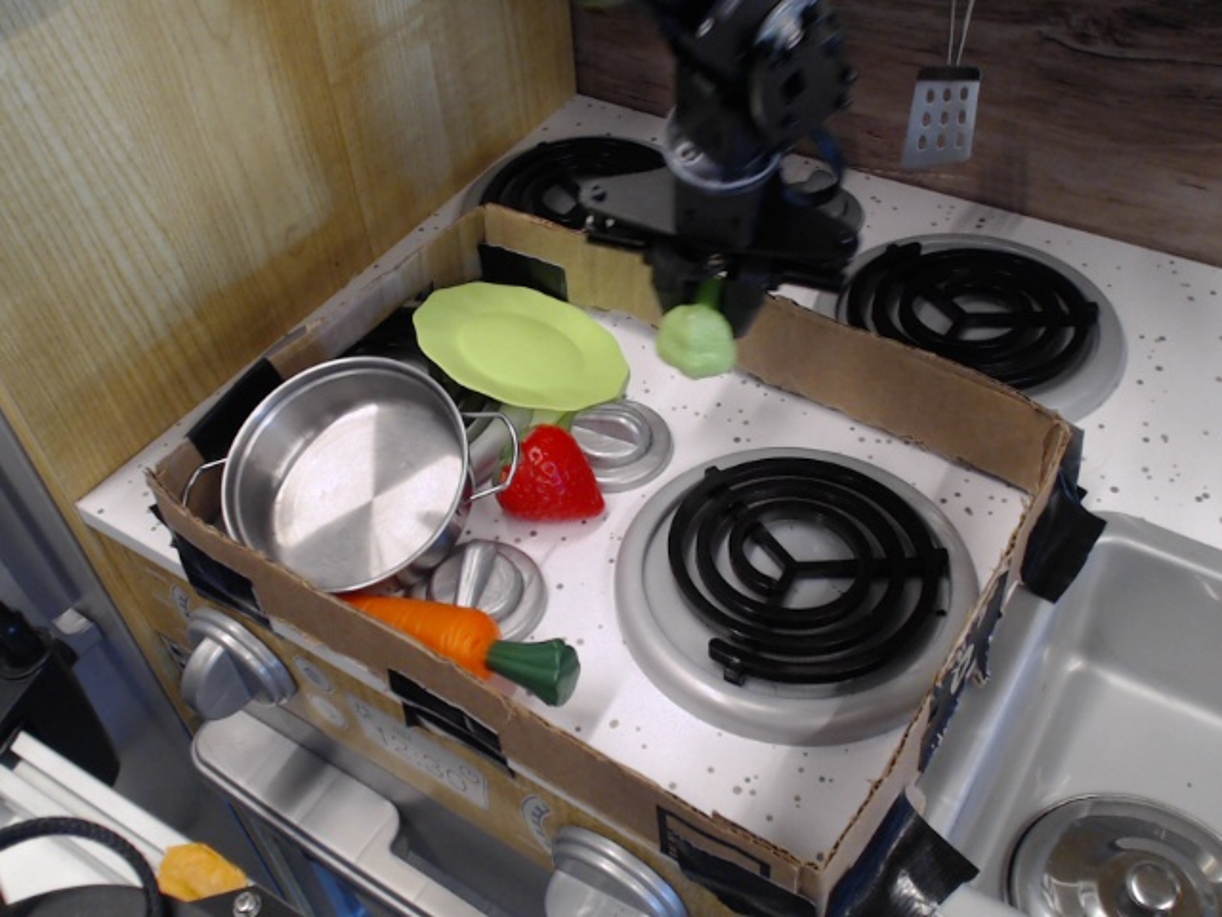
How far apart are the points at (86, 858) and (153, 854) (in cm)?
1.5
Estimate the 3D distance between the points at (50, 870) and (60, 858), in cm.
0.3
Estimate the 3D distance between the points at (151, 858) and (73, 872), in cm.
1.8
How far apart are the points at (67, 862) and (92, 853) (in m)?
0.006
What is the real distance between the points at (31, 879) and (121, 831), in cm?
2.1
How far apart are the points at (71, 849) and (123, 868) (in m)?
0.01
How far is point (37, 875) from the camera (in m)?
0.26
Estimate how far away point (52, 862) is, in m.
0.26
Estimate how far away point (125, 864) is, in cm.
26.2
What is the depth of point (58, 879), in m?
0.26
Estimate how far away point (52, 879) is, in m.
0.26
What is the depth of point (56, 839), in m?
0.27
